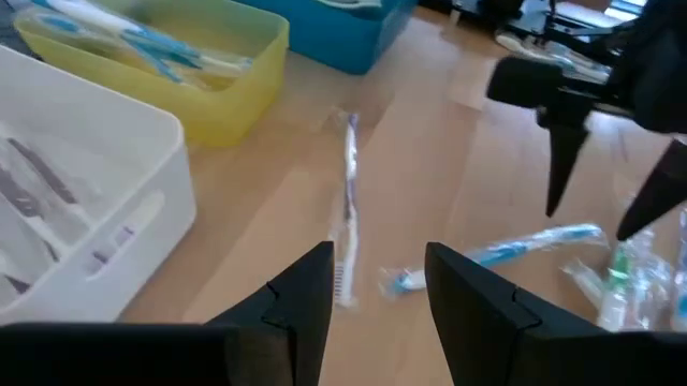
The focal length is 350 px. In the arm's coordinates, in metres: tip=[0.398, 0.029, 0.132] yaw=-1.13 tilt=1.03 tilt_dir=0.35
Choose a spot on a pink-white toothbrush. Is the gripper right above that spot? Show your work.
Pink-white toothbrush: pixel (349, 204)
Going straight down, the gripper lands at: (330, 362)
Gap right in the picture: about 0.011 m
Gap up in the picture: about 0.117 m
Picture right, in the arm's axes = (cos(yaw), sin(yaw)) = (cos(-1.13), sin(-1.13)) = (0.427, -0.904)
Picture up, in the arm's axes = (-sin(yaw), cos(yaw)) = (0.904, 0.427)
Move = gap right * picture right + gap up * picture up = 0.011 * (0.427, -0.904) + 0.117 * (0.904, 0.427) = (0.110, 0.040) m
Target = tip + move = (0.398, 0.029) + (0.110, 0.040) = (0.508, 0.069) m
Length of the move = sqrt(0.110^2 + 0.040^2) = 0.117 m
Lined up (within 0.02 m)? 0.117 >= 0.02, so no
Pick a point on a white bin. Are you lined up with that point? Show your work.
White bin: pixel (87, 204)
Going straight down, the gripper lands at: (330, 362)
Gap right in the picture: about -0.172 m
Gap up in the picture: about 0.089 m
Picture right, in the arm's axes = (cos(yaw), sin(yaw)) = (cos(-1.13), sin(-1.13)) = (0.427, -0.904)
Picture up, in the arm's axes = (-sin(yaw), cos(yaw)) = (0.904, 0.427)
Move = gap right * picture right + gap up * picture up = -0.172 * (0.427, -0.904) + 0.089 * (0.904, 0.427) = (0.007, 0.193) m
Target = tip + move = (0.398, 0.029) + (0.007, 0.193) = (0.405, 0.222) m
Length of the move = sqrt(0.007^2 + 0.193^2) = 0.193 m
Lined up (within 0.02 m)? 0.193 >= 0.02, so no
